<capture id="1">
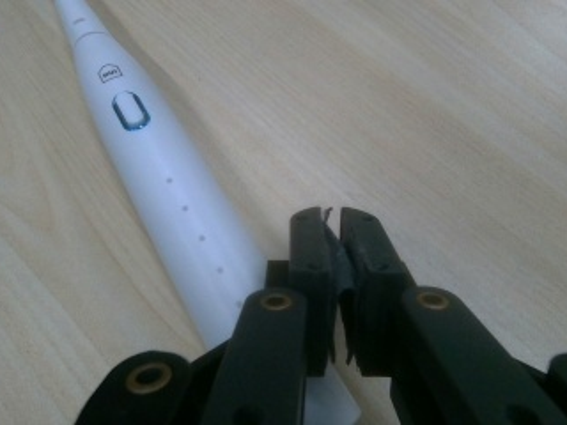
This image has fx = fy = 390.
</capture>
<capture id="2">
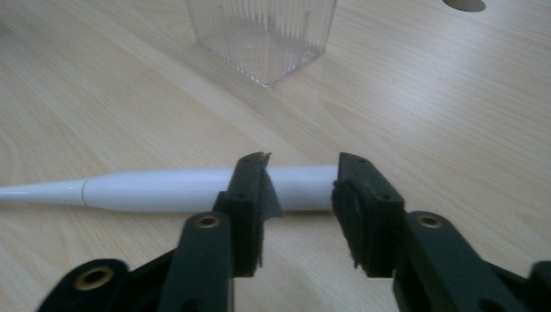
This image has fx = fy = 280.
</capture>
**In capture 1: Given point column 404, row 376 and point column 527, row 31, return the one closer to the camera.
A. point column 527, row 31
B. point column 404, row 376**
B.

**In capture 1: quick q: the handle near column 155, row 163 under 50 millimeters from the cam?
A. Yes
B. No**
B.

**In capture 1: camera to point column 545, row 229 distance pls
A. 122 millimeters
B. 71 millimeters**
A.

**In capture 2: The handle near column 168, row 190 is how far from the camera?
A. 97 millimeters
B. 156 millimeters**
B.

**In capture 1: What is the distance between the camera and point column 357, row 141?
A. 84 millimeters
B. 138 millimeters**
B.

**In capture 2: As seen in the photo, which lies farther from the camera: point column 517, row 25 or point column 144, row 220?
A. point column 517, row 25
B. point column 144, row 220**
A.

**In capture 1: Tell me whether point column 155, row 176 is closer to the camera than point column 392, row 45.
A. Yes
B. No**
A.

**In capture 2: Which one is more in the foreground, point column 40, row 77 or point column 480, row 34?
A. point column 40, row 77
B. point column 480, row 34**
A.

